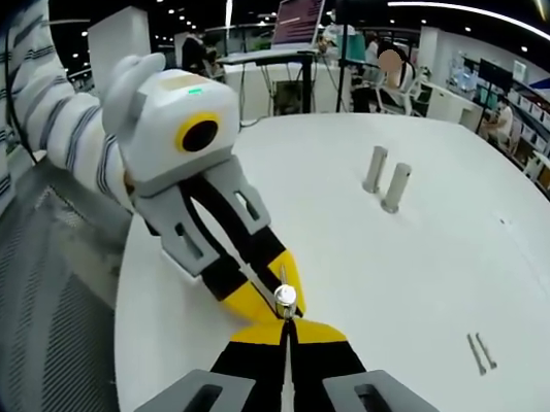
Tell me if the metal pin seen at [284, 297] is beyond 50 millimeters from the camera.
Yes.

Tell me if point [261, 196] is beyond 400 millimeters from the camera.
No.

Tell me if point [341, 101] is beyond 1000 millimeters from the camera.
Yes.

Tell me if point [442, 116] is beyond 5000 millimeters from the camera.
No.

